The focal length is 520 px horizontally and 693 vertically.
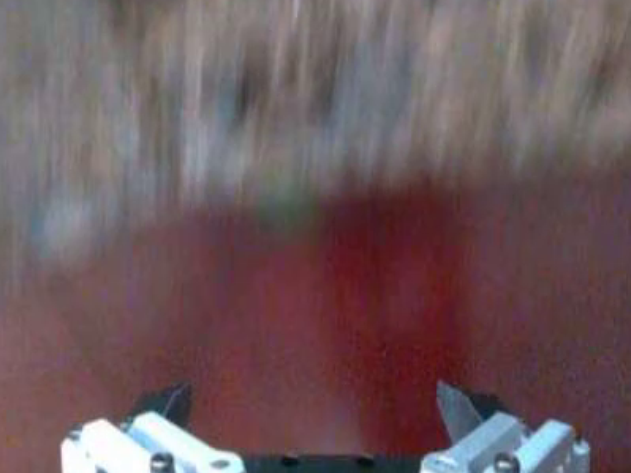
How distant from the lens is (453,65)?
0.928 ft

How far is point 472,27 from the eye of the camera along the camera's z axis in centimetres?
27.1

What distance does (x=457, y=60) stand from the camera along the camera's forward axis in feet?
0.923

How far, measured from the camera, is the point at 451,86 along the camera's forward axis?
0.945 feet

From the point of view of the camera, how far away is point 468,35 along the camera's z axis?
273 mm

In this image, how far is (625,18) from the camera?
25.7 centimetres

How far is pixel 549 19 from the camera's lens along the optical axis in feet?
0.863
